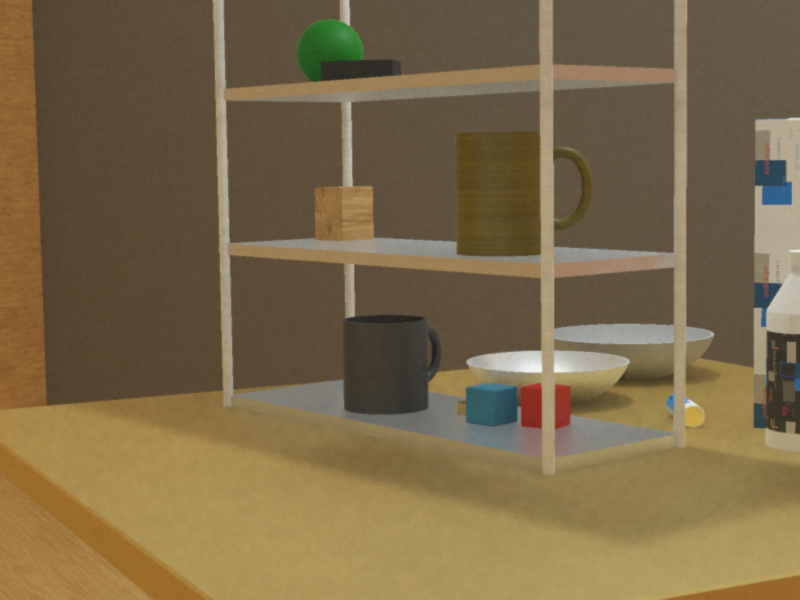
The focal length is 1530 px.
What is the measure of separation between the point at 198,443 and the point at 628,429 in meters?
0.379

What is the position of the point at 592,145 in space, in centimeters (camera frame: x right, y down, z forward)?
(58.4, -46.9, 463.2)

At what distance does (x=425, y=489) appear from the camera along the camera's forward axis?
1156 millimetres

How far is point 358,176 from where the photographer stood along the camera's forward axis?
5024 millimetres

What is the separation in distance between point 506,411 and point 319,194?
1.127 feet

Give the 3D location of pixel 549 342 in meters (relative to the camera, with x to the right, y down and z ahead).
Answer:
(0.117, 0.033, 1.193)

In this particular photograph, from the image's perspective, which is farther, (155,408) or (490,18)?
(490,18)

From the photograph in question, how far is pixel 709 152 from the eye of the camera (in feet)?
14.646

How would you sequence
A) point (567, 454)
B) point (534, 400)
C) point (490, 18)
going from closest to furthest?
point (567, 454) → point (534, 400) → point (490, 18)

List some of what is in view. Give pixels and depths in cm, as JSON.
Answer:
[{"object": "block", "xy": [491, 404], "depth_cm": 135.2}]

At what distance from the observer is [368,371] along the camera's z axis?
56.06 inches

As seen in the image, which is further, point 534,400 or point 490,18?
point 490,18

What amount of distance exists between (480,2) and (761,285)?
138.16 inches

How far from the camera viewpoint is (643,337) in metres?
1.809

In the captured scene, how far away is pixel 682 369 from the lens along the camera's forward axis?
1.297 meters

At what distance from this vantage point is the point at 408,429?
1.346m

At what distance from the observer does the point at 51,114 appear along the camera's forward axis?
5607mm

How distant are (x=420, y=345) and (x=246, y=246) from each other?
21.1 cm
